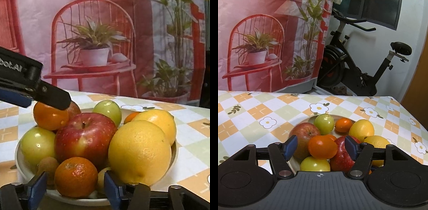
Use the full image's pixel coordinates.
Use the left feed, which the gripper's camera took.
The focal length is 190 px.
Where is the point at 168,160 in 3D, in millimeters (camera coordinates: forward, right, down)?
(151, 54, 44)

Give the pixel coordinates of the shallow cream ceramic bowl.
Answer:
(175, 153)

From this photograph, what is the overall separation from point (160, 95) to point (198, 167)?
0.924 meters

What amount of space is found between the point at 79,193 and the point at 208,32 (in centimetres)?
132.6

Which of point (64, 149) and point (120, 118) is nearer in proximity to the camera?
point (64, 149)

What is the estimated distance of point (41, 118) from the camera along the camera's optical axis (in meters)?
0.206

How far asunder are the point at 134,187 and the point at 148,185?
63 mm

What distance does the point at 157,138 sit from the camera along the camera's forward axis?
15.0 centimetres

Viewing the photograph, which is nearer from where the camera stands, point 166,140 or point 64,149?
point 166,140

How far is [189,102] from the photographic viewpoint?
1183 mm

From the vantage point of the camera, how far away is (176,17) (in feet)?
3.165

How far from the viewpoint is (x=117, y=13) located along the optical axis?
867 mm

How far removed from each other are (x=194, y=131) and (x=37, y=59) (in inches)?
29.16

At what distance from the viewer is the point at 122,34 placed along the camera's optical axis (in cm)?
91.4

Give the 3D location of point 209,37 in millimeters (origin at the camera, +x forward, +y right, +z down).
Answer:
(1111, 711, -467)

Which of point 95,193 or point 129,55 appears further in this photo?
point 129,55

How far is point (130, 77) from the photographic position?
3.295 ft

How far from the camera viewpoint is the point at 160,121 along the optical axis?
0.206 metres
